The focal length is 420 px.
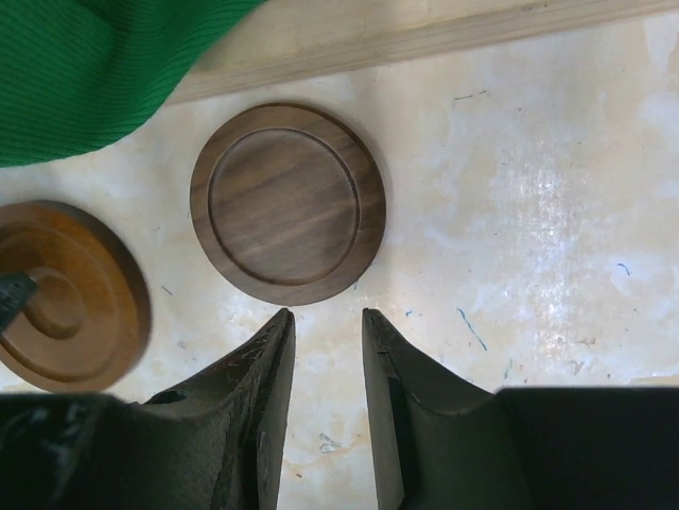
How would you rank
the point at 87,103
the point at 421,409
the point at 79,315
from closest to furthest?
the point at 421,409 < the point at 87,103 < the point at 79,315

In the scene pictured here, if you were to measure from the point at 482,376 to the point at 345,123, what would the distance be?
13.0cm

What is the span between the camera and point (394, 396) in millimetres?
76

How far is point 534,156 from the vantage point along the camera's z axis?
163 mm

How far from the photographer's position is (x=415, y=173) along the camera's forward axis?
6.85 inches

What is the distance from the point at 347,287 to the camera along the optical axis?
187 mm

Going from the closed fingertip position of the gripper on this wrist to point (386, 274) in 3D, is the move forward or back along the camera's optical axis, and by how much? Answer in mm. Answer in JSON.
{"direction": "forward", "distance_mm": 40}

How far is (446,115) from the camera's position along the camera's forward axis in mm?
165

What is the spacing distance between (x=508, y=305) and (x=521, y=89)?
0.089 metres

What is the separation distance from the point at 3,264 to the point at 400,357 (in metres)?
0.229

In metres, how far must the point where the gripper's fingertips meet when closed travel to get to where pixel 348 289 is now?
0.046

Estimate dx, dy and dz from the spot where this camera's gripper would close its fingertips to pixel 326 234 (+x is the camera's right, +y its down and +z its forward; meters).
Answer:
(-0.002, -0.031, 0.034)

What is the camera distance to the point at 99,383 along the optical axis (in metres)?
0.230

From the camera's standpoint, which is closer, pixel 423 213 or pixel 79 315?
pixel 423 213

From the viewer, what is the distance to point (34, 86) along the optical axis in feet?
0.282

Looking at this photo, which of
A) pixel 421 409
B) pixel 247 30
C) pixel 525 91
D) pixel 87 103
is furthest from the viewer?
pixel 525 91

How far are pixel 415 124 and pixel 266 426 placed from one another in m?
0.129

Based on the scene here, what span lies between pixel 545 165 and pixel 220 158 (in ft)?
0.445

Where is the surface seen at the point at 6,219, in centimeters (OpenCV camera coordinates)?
(-17.1, -2.0, 21.1)

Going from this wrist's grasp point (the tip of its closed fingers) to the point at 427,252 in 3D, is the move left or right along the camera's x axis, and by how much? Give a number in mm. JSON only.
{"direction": "right", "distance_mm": 42}

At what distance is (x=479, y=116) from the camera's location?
0.535 feet

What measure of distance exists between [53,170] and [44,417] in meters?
0.220

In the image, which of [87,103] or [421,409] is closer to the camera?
[421,409]

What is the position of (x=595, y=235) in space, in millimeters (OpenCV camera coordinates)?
(104, -9, 167)

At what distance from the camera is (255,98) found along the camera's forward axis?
17.8cm

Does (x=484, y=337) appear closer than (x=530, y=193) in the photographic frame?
No

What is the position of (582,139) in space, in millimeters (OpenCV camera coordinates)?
(94, -46, 158)
